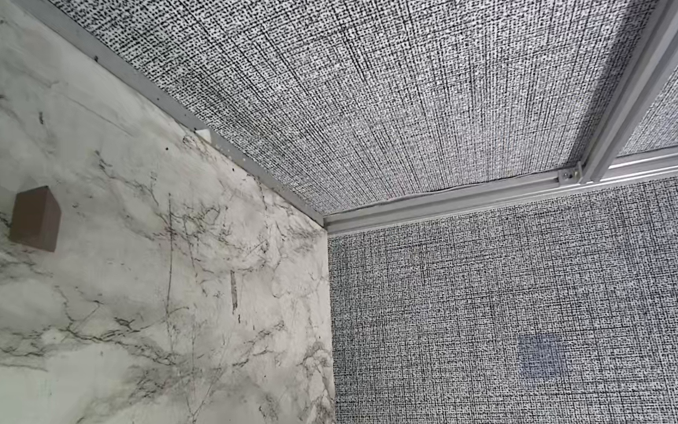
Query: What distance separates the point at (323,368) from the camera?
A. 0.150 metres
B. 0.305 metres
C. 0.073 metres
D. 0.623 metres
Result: D
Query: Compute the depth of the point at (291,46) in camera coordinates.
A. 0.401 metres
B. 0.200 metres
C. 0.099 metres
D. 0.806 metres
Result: A
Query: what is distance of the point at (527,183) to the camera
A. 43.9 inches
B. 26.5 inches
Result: B
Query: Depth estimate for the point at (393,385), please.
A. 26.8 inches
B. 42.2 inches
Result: A
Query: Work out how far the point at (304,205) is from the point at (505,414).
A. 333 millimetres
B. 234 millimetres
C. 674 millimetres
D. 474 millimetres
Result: D
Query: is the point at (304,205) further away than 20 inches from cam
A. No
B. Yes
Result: B
